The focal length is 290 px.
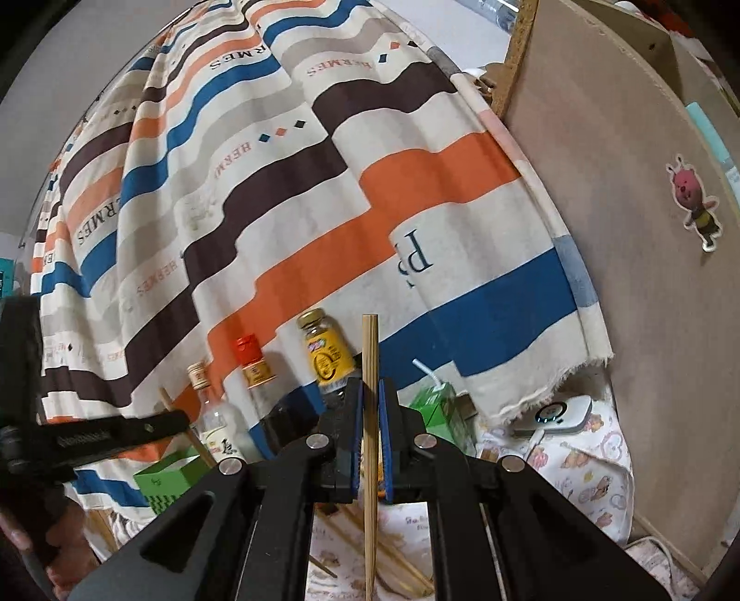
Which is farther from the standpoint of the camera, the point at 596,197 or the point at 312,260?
the point at 312,260

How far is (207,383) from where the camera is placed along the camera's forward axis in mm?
346

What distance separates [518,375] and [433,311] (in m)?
0.091

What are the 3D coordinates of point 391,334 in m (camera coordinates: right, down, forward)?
(0.026, 0.026, 0.330)

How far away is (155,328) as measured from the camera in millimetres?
372

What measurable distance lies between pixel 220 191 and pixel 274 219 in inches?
4.45

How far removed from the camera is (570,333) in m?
0.224

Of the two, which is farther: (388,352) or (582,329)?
(388,352)

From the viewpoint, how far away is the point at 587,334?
204 millimetres

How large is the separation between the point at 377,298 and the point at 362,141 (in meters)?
0.175

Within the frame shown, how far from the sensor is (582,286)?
0.195 metres

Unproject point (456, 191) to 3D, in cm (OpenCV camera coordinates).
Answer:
(8.1, -11.4, 24.2)

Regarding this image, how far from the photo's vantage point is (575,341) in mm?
222

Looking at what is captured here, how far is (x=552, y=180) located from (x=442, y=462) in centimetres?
24.4

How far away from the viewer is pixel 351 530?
267 mm

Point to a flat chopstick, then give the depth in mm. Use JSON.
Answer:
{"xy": [369, 352], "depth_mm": 123}

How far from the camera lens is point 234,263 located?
1.229 feet

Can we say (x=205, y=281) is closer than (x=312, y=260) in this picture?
No
